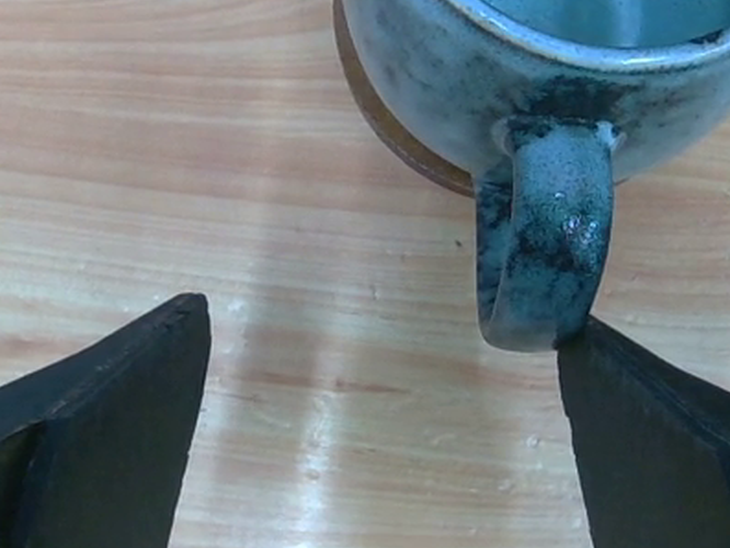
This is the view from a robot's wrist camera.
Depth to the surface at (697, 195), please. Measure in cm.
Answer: 20
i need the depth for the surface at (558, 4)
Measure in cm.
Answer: 18
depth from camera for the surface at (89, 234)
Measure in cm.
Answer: 21
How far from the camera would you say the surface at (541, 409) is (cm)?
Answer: 20
